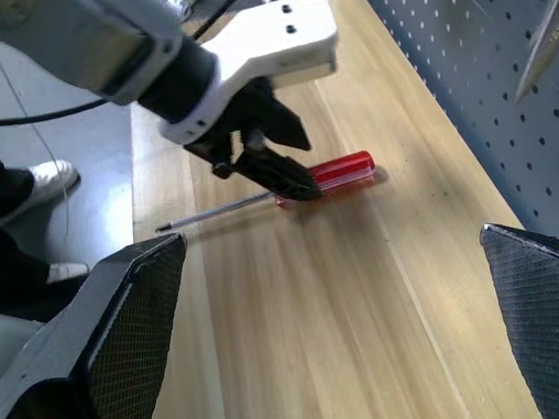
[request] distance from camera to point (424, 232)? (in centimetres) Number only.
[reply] 30.8
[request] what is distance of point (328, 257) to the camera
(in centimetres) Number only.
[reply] 30.5
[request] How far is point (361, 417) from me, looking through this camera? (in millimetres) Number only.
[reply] 241
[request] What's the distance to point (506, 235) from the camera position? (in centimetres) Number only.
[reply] 9.0
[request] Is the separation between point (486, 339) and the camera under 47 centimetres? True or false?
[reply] true
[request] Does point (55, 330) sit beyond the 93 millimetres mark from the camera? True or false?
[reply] false
